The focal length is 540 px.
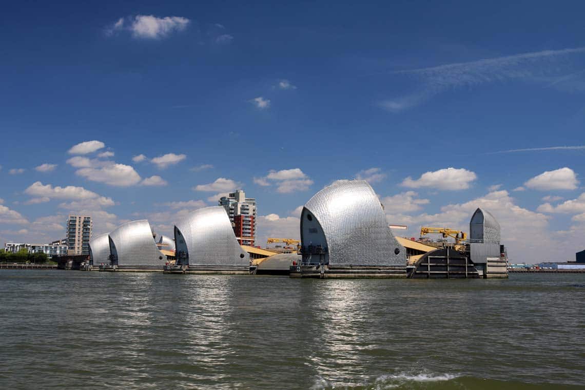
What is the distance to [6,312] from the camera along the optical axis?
30.0 m

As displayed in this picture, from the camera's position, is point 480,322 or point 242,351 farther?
point 480,322

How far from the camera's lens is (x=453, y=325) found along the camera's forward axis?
2595 centimetres

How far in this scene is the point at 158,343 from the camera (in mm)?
20375

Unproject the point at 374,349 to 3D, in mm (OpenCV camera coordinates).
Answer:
(2919, 5519, 19203)

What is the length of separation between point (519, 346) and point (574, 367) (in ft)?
11.8

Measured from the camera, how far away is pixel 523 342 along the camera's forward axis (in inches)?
838

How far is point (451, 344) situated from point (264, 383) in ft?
30.0

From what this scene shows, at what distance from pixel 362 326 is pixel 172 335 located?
348 inches

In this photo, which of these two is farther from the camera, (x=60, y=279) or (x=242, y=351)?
(x=60, y=279)

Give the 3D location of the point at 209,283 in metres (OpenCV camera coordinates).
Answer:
(-10.43, 11.07, 67.75)

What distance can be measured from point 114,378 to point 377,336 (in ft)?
36.6

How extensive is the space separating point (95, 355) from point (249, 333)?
6.82 m

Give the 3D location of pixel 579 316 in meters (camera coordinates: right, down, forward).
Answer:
(16.49, 7.01, 30.98)

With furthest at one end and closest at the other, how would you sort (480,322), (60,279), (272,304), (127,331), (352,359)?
(60,279) → (272,304) → (480,322) → (127,331) → (352,359)

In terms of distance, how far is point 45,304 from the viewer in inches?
1390

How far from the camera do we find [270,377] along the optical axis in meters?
15.0

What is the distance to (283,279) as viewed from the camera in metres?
79.4

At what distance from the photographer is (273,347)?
19375 mm

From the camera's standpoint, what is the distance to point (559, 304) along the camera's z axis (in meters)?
40.0

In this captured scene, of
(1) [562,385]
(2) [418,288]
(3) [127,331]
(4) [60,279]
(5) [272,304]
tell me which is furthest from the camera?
(4) [60,279]

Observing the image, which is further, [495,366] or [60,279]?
[60,279]

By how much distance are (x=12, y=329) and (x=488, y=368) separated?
19547 millimetres
